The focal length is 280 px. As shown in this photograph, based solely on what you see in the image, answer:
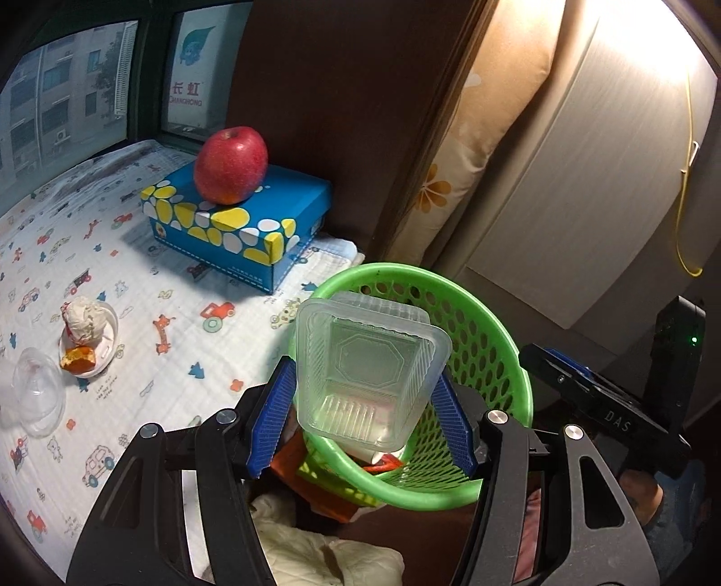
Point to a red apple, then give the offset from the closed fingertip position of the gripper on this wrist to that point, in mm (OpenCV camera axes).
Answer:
(231, 165), offset (-131, -160, 104)

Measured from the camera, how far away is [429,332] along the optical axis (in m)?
0.100

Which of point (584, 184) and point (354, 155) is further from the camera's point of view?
point (584, 184)

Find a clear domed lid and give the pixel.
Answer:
(38, 397)

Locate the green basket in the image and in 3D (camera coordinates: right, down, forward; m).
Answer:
(505, 347), at (0.176, 0.070, 0.307)

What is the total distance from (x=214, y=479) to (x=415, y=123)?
13.88 inches

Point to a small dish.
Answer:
(97,336)

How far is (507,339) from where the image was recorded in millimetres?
309

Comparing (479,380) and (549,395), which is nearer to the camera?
(479,380)

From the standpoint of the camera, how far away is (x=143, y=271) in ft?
0.920

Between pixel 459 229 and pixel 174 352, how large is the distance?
0.779m

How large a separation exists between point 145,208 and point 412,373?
37.2 centimetres

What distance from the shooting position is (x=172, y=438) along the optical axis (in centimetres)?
6.4

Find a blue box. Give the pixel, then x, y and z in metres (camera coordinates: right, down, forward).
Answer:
[239, 226], at (-0.123, -0.065, 0.254)

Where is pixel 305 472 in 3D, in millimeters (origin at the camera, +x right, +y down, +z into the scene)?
(-87, 274, 350)

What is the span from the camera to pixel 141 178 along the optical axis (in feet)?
1.339

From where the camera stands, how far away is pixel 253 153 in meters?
0.249

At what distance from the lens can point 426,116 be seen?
0.277 metres

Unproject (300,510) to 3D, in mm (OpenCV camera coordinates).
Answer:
(-155, 545, 518)

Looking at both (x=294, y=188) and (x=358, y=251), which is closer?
(x=294, y=188)

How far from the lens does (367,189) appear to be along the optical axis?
1.172 feet

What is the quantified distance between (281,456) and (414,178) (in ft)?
1.664

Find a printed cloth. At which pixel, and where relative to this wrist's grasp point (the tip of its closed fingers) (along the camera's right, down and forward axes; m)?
(149,280), offset (-0.270, -0.049, 0.145)
